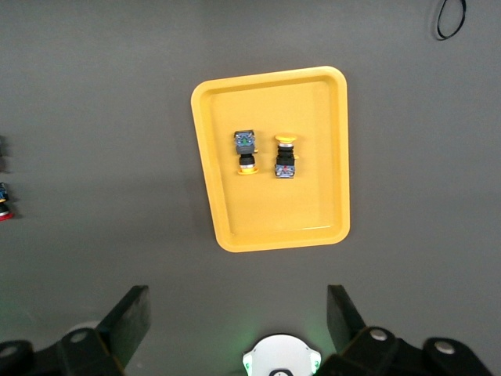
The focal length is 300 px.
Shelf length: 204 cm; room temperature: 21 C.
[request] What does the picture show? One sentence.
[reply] Two small objects with black and yellow parts lie in a shallow tray on a grey surface, with black gripper parts at the bottom edge.
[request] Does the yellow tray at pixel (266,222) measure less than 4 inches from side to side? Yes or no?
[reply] no
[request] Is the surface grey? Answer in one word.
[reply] Yes
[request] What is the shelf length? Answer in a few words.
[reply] 204 cm
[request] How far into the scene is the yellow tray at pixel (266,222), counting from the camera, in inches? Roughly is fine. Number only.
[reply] 25
